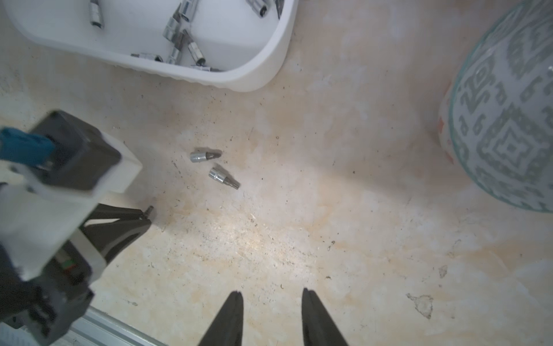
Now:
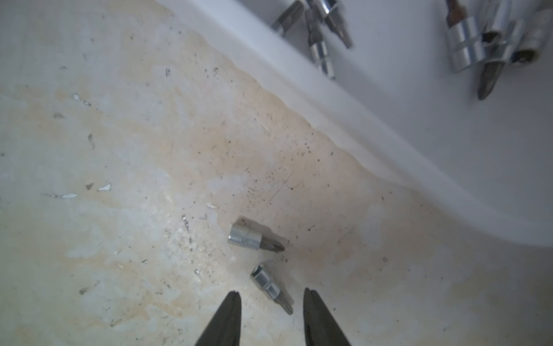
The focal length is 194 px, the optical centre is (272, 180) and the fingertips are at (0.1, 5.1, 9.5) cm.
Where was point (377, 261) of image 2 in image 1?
[273, 140]
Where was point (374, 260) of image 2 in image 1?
[271, 140]
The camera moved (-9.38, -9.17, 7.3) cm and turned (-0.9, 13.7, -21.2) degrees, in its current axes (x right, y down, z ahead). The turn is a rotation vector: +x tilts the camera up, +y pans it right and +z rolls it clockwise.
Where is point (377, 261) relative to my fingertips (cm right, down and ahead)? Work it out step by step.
In image 1: (273, 140)
Lens distortion: small
Corrected for the turn = (273, 140) rotated by (0.9, -13.7, 21.2) degrees = (242, 131)
Disparity in x = 242 - 377 = -135 px
Pixels from centre = 242 - 272 = -30 px
Depth = (focal length * move right - pixels from centre * move ahead) / disparity = (194 * (-9.38) - (-30) * 7.3) / (-135) = (-1819.72 - (-219)) / (-135) = -1600.72 / (-135) = 11.9 cm
Right of the camera ≈ 6.4 cm
Down from the camera ≈ 4.6 cm
From the fingertips = (right, down, depth) - fingertips = (6.4, 4.6, 11.9) - (0.1, 5.1, 9.5) = (6.3, -0.5, 2.4) cm
Is that point where the fingertips would close? no
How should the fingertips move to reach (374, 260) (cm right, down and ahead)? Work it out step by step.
In image 1: (271, 140)
Lens distortion: small
Corrected for the turn = (271, 140) rotated by (0.9, -13.7, 21.2) degrees = (240, 130)
Disparity in x = 240 - 374 = -134 px
Pixels from centre = 240 - 272 = -32 px
Depth = (focal length * move right - pixels from centre * move ahead) / disparity = (194 * (-9.38) - (-32) * 7.3) / (-134) = (-1819.72 - (-233.6)) / (-134) = -1586.12 / (-134) = 11.8 cm
Right of the camera ≈ 6.1 cm
Down from the camera ≈ 4.6 cm
From the fingertips = (right, down, depth) - fingertips = (6.1, 4.6, 11.8) - (0.1, 5.1, 9.5) = (6.0, -0.5, 2.3) cm
Is that point where the fingertips would close? no
